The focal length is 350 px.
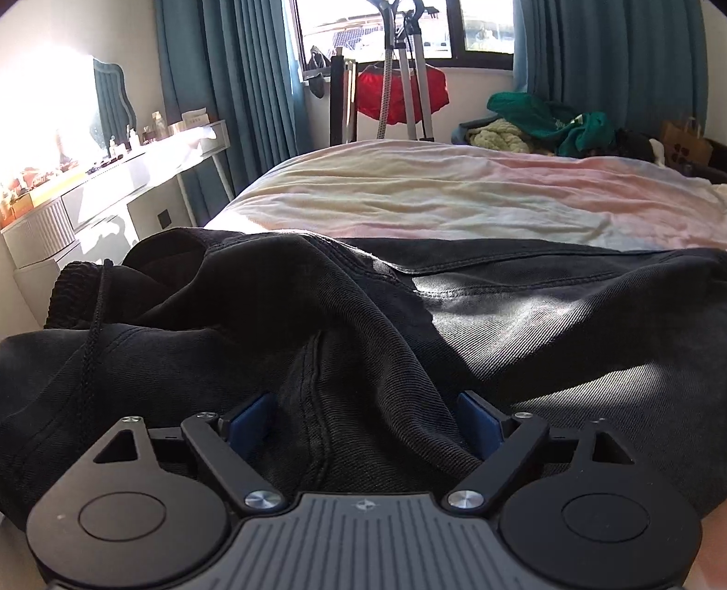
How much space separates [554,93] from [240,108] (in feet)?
5.287

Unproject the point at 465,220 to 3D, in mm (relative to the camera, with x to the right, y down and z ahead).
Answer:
(121, -90, 396)

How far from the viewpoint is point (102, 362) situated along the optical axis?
0.149 m

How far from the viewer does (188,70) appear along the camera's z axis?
143.2cm

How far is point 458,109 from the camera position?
158.6 cm

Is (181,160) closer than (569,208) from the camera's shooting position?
No

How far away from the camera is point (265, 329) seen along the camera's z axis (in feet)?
0.609

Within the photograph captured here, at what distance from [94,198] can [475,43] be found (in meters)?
1.870

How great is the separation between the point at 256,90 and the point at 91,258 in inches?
47.21

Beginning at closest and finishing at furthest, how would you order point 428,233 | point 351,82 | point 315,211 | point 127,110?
point 428,233 → point 315,211 → point 351,82 → point 127,110

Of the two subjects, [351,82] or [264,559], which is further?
[351,82]

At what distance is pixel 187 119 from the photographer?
1.435 metres

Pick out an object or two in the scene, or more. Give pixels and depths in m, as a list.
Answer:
- white dresser [98, 198]: 0.835 m
- bed [432, 198]: 0.450 m
- stand [406, 91]: 1.161 m

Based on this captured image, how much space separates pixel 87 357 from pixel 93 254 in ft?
3.209

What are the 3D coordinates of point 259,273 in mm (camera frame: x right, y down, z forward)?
(-61, -13, 197)

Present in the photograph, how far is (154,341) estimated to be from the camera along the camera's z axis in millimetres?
173

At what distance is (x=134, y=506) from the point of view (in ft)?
0.156

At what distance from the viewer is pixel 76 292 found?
223 mm
